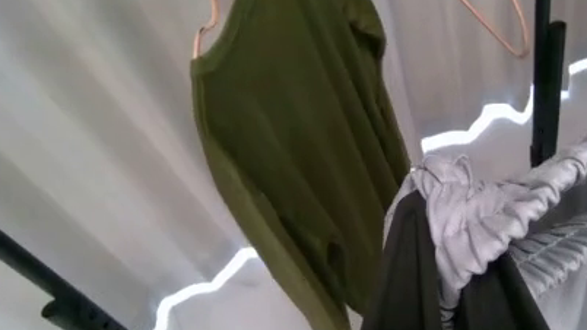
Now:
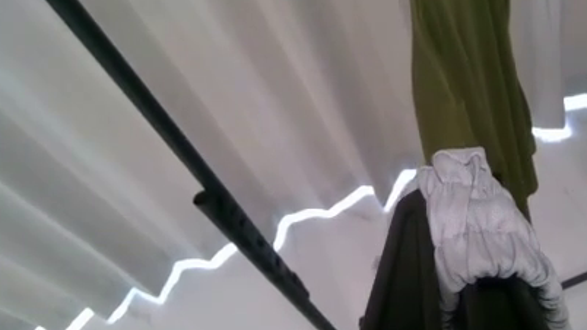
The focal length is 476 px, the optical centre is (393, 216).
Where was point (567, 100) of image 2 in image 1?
[425, 141]
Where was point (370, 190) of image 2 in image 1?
[252, 253]
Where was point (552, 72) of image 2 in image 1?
[410, 120]
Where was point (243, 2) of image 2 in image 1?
[83, 84]
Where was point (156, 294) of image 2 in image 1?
out of view
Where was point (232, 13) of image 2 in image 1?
[72, 97]
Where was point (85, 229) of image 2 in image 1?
out of view
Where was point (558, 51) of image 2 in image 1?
[412, 102]
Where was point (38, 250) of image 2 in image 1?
out of view
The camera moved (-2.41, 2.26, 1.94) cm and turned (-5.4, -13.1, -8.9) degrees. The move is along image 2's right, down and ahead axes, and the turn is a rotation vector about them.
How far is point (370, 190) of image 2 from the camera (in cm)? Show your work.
Match in image 1: (252, 253)
Lens distortion: small
Without the rotation = (252, 253) rotated by (5.4, 13.1, 8.9) degrees = (364, 194)
Shift in x = 364 - 370 = -6 px, too small to triangulate
Depth ≈ 148.3 cm
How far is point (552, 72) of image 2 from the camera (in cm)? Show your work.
Match in image 1: (410, 120)
Lens distortion: small
Without the rotation = (410, 120) rotated by (5.4, 13.1, 8.9) degrees = (543, 80)
Shift in x = 543 - 552 = -9 px, too small to triangulate
Depth ≈ 131.7 cm
